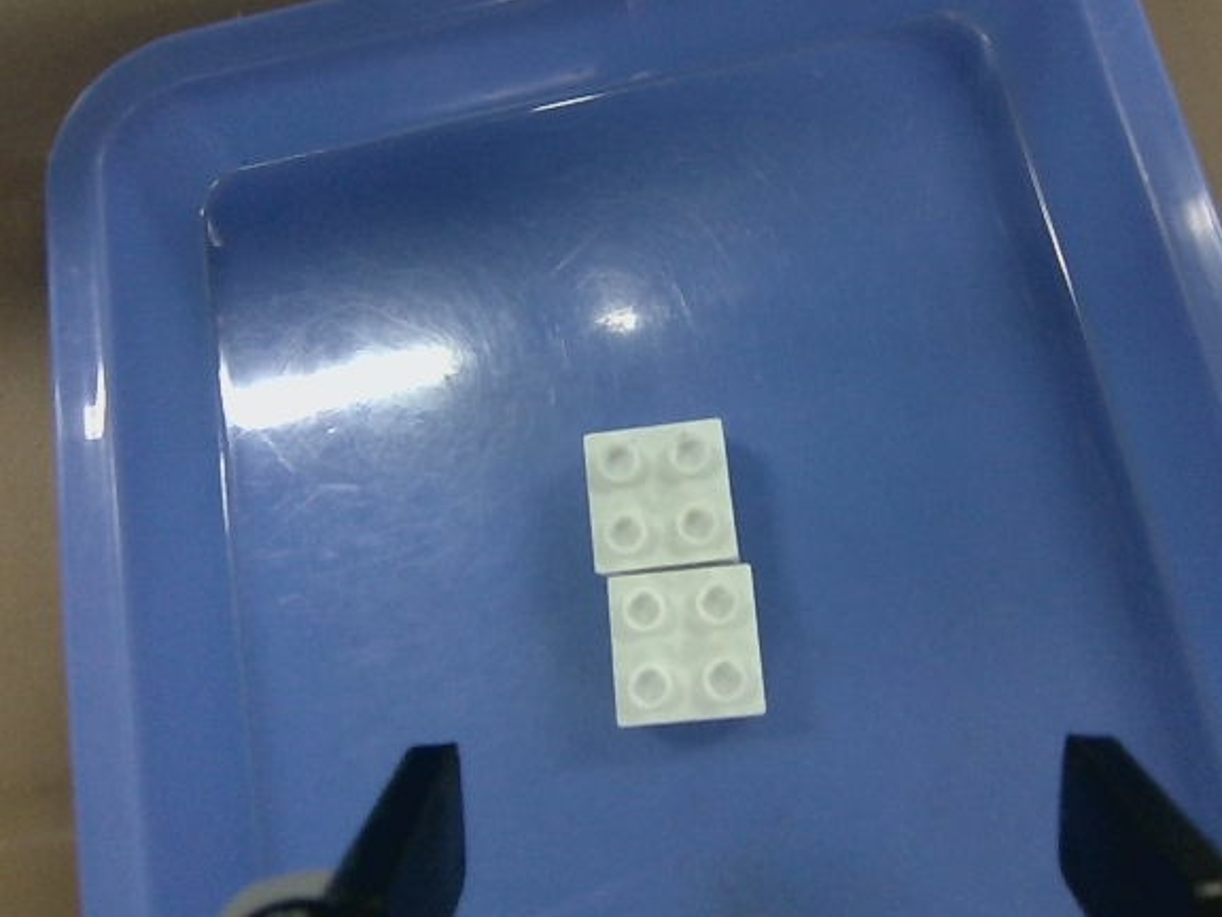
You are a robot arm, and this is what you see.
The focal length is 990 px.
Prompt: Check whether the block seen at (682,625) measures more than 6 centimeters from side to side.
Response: no

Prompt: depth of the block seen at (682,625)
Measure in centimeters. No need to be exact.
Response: 21 centimeters, roughly.

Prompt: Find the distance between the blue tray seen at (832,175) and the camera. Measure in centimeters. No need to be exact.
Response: Its depth is about 26 centimeters.

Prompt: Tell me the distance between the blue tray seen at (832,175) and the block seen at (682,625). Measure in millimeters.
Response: Best guess: 123 millimeters.

